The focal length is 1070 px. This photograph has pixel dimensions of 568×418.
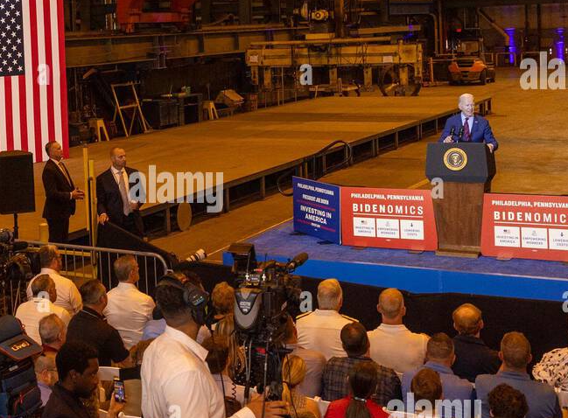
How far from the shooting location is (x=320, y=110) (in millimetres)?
30078

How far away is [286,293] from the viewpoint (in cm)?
500

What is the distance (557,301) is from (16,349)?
21.9 feet

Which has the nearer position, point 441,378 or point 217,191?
point 441,378

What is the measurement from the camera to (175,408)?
4229 mm

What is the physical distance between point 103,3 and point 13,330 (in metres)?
28.5

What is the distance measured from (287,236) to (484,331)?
13.5 ft

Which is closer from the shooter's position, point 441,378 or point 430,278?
point 441,378

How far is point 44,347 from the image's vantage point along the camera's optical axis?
6.45 metres

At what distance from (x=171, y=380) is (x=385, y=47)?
2904 cm

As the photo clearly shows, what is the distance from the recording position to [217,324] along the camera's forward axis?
778 centimetres

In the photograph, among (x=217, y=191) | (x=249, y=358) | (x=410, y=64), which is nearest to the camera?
(x=249, y=358)

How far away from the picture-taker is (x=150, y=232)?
16218 mm

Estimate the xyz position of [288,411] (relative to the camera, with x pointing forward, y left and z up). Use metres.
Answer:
(4.35, -0.02, -0.82)

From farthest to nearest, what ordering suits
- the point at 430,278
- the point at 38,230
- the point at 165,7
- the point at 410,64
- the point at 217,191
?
the point at 165,7 > the point at 410,64 > the point at 217,191 > the point at 38,230 > the point at 430,278

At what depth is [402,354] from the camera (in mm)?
7950

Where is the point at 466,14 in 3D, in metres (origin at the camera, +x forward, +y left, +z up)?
(56.59, -9.31, 9.98)

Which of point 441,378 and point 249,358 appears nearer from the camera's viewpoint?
point 249,358

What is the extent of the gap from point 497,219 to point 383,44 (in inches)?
872

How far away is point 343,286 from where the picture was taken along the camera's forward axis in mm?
10701

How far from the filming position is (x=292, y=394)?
6145mm

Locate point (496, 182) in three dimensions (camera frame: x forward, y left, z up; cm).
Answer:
(1883, -361, 45)

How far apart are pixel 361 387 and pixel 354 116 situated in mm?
21930
